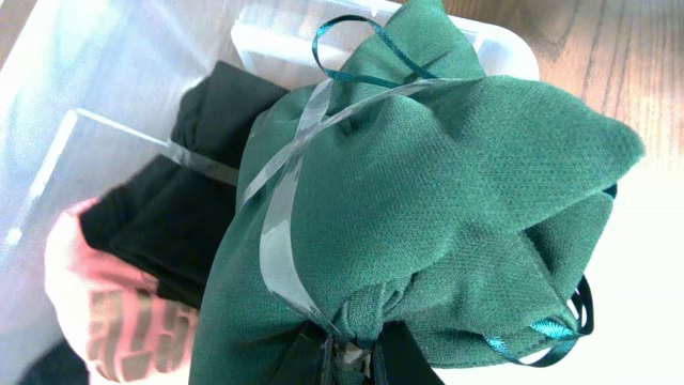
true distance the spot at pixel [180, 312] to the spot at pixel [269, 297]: 186 mm
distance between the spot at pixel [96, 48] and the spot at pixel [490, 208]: 280 mm
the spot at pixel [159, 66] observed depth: 296 mm
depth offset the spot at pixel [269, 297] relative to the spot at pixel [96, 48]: -155 mm
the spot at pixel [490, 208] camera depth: 67 mm
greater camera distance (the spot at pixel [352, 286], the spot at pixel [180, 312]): the spot at pixel [180, 312]
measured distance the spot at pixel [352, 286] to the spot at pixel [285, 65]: 199 mm
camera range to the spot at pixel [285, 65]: 234 mm
